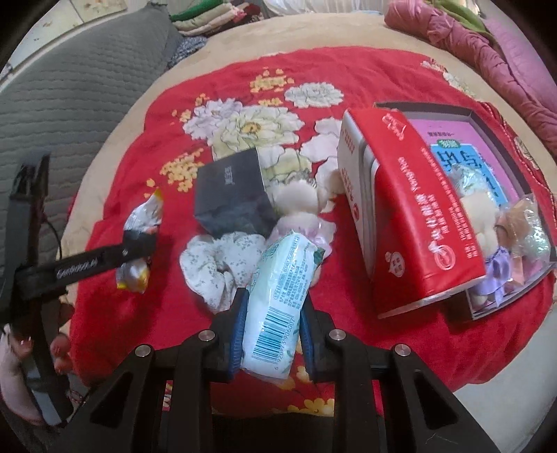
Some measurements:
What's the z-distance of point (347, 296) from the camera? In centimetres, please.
around 18.6 centimetres

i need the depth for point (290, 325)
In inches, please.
around 3.8 inches

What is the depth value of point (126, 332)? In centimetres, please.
around 21.7 centimetres

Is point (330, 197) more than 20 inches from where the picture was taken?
no

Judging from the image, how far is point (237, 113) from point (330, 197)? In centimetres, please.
around 27.0 centimetres

